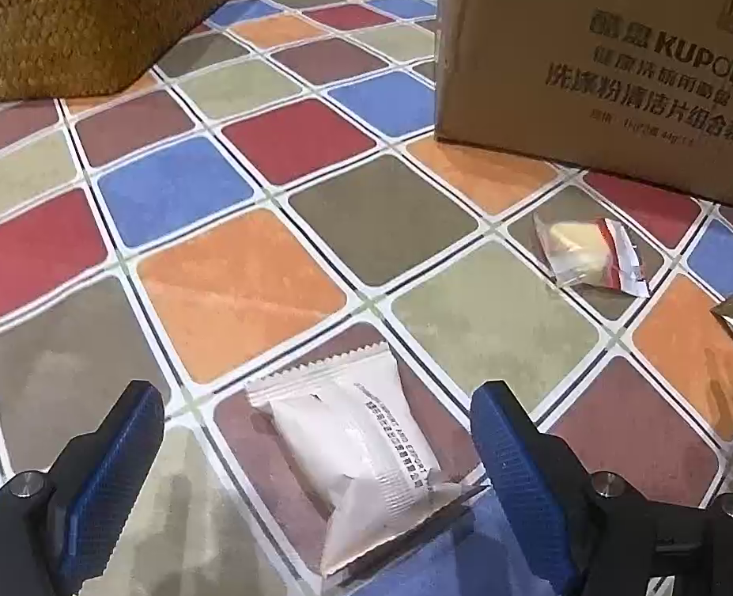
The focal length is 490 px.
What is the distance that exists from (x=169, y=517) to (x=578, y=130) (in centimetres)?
25.9

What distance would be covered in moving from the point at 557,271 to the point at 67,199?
23.9 centimetres

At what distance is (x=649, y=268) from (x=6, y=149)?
382mm

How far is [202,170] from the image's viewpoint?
9.12 inches

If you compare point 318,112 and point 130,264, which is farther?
point 318,112

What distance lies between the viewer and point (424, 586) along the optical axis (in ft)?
0.406

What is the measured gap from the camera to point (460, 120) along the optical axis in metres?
0.245

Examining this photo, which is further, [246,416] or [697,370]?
[697,370]

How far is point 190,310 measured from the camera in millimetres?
178

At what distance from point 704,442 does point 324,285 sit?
0.557ft

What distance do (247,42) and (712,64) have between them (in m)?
0.330

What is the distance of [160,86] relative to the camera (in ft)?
0.954

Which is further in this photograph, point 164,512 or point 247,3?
point 247,3

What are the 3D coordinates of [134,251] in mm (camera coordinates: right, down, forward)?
(-100, -19, 194)

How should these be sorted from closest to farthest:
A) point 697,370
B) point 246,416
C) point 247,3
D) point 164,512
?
point 164,512, point 246,416, point 697,370, point 247,3

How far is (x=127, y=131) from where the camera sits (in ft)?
0.832

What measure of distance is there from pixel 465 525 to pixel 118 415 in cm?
10.4

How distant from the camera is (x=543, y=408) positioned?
0.163 meters

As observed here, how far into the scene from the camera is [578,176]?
25.3 cm

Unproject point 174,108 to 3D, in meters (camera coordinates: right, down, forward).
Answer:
(-0.119, -0.117, 0.270)

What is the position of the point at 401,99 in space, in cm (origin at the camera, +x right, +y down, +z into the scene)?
(2.4, -12.5, 29.0)

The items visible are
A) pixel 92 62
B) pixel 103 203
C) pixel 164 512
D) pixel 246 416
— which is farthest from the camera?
pixel 92 62

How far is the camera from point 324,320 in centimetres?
18.1
